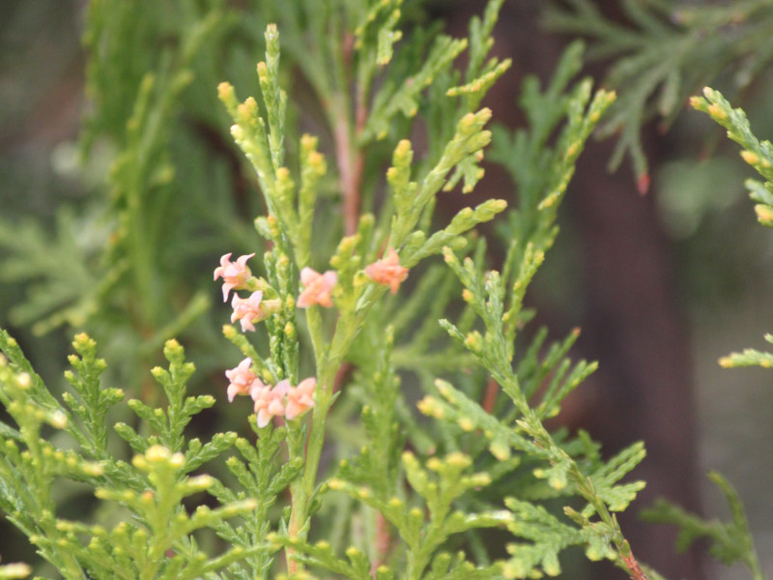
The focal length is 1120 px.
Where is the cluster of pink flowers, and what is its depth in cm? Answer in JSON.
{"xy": [266, 308], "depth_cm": 9.8}
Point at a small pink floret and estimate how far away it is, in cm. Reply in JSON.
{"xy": [233, 273], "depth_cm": 9.8}
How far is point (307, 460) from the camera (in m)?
0.10
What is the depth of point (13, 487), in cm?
9.7
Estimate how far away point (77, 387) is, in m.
0.10
